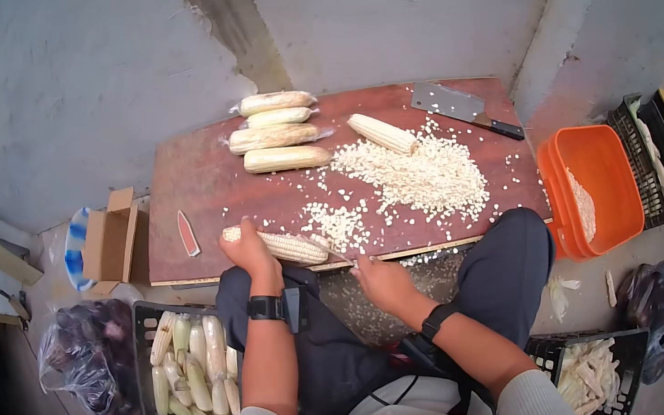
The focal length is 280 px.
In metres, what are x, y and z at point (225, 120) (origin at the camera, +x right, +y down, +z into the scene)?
(-0.274, -0.225, 0.652)

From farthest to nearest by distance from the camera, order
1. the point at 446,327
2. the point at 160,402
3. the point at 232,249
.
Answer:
the point at 160,402 → the point at 232,249 → the point at 446,327

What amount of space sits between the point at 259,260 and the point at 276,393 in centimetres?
20.2

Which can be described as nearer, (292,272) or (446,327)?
(446,327)

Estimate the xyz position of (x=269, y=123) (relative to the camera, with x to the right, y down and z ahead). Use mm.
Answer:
(-141, -189, 594)

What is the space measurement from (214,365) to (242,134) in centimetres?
62.0

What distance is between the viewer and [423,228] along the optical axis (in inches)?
20.83

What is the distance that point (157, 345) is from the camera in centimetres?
61.9

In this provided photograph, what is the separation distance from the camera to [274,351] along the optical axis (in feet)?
1.158

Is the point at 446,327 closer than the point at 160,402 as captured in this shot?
Yes

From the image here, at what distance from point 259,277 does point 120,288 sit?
0.900 metres

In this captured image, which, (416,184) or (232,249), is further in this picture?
(416,184)

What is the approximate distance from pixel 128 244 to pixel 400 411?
0.882m

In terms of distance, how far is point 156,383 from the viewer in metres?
0.568

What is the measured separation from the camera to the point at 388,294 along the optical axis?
0.426 metres

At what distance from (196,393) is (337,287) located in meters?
0.537

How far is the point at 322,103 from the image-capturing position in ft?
2.093

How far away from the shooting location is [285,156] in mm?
556

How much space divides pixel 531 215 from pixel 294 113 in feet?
1.736

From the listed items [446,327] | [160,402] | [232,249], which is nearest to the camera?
[446,327]

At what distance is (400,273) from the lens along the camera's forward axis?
0.441 metres

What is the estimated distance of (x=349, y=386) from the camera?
40.7 centimetres

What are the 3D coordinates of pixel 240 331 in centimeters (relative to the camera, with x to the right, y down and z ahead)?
(-15.0, 20.4, 40.6)
